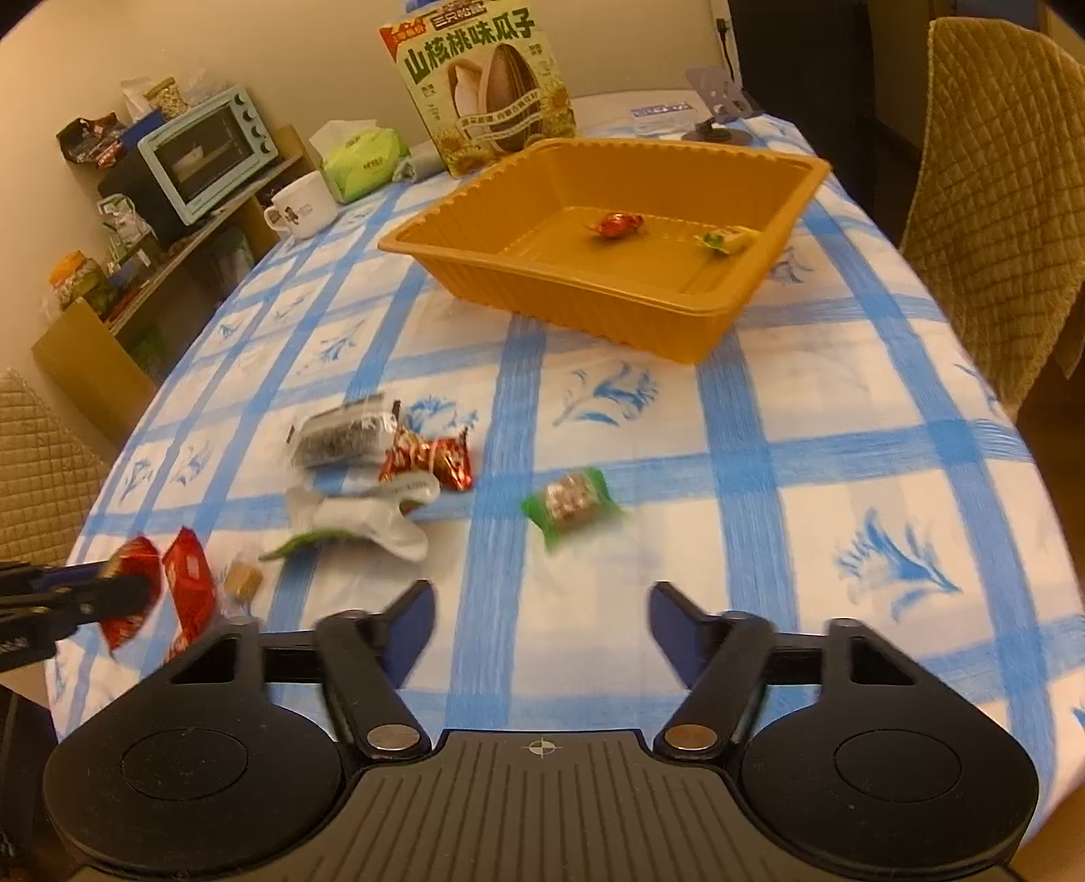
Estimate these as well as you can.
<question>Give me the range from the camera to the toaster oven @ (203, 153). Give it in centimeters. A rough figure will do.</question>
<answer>96 cm</answer>
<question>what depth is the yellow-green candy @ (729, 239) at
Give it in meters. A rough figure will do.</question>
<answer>0.32 m</answer>
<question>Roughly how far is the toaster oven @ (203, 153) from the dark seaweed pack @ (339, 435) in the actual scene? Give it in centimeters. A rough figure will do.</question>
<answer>135 cm</answer>
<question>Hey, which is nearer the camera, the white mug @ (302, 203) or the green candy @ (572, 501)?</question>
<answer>the green candy</answer>
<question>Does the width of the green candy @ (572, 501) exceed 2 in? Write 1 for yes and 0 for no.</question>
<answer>0</answer>
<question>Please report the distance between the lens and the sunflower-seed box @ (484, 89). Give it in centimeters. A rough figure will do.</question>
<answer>51 cm</answer>
